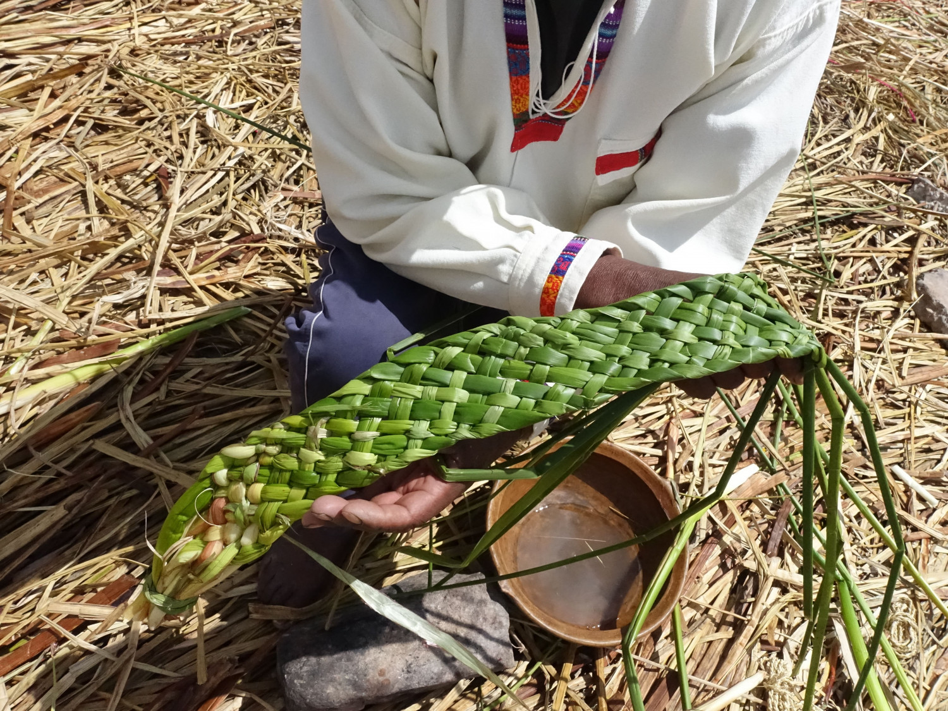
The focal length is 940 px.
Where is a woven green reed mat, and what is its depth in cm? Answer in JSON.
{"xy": [456, 411], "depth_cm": 74.7}
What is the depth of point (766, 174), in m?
0.978
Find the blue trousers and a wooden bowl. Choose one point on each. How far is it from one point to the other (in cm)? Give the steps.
Blue trousers: pixel (359, 318), depth ≈ 97.0 cm
Wooden bowl: pixel (588, 528), depth ≈ 115.9 cm
Offset across the image ≈ 36.2 cm
Depth offset = 115.9 − 97.0 = 18.9 cm
Straight-line distance = √(offset across the image² + depth offset²) = √(36.2² + 18.9²) = 40.8 cm
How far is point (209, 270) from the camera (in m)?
1.301
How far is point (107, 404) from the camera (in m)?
1.158
